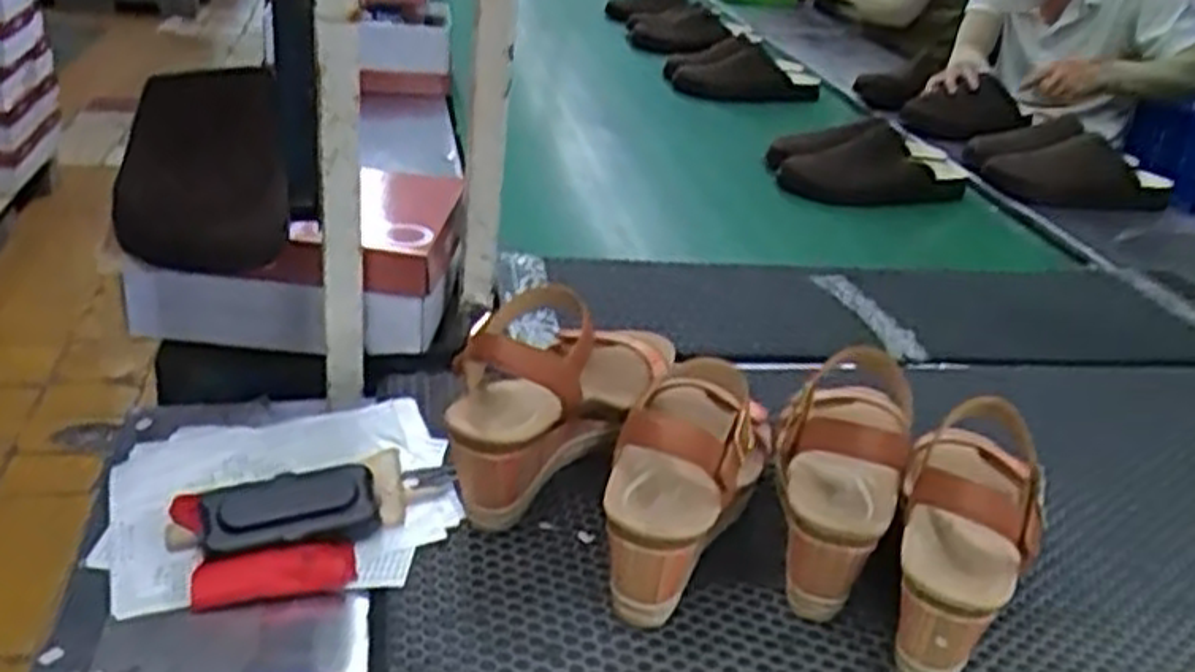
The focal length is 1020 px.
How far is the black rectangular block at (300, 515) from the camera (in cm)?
66.4
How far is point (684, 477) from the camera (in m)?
0.623
